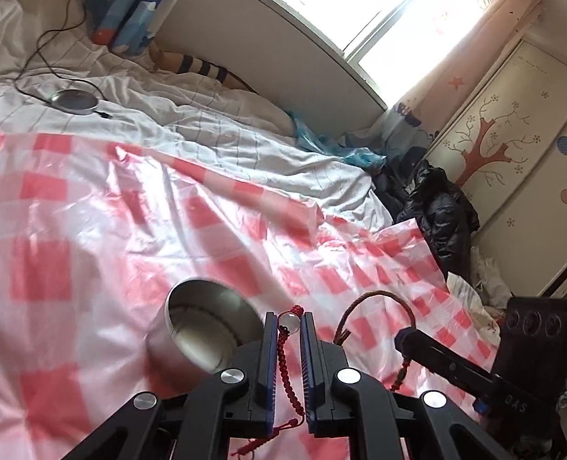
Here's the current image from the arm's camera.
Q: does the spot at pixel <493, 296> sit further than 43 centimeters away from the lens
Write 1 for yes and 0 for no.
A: 1
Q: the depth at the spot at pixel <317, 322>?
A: Approx. 36.3 centimeters
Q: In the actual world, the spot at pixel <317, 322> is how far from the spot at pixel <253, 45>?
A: Approx. 100.5 centimeters
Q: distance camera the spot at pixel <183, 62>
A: Approx. 77.6 centimeters
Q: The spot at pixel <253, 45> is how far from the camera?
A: Approx. 90.8 centimeters
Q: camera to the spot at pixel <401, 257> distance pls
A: Approx. 82.9 centimeters
